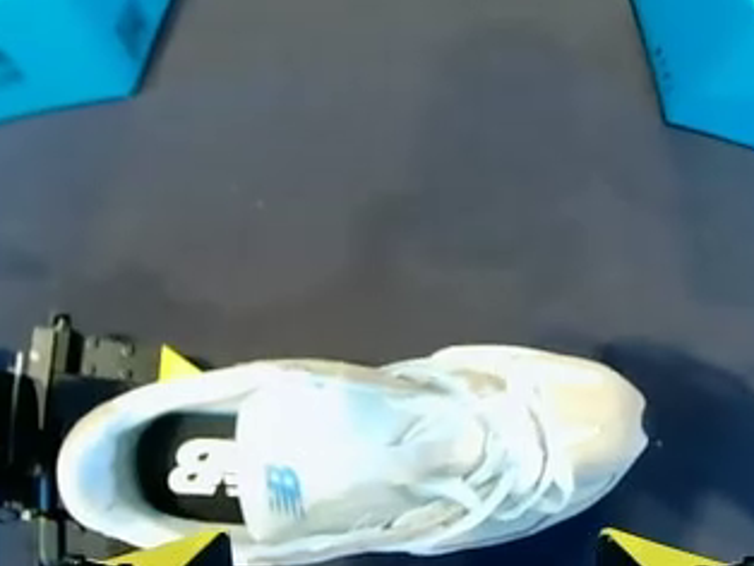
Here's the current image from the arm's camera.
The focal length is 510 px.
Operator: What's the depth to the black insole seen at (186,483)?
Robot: Around 9.2 inches.
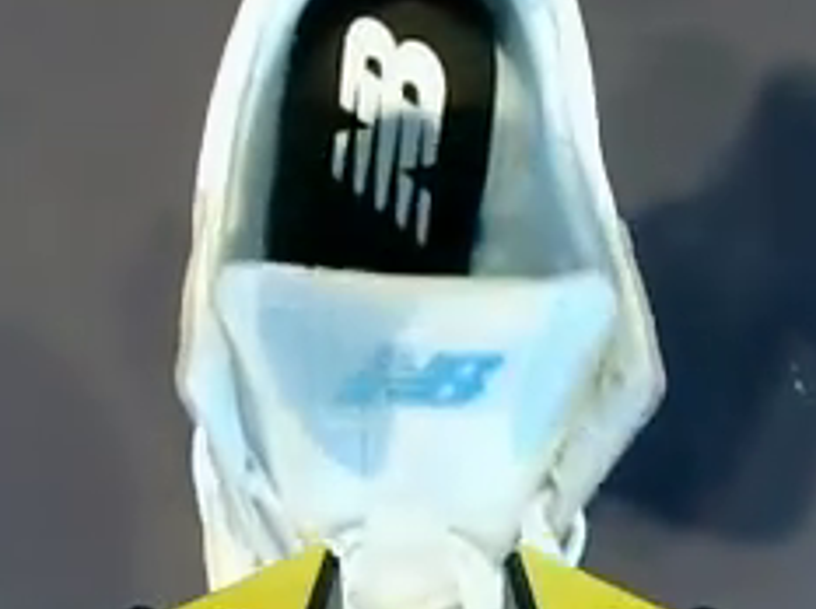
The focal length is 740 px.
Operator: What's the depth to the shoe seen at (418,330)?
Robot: Around 4.7 inches.
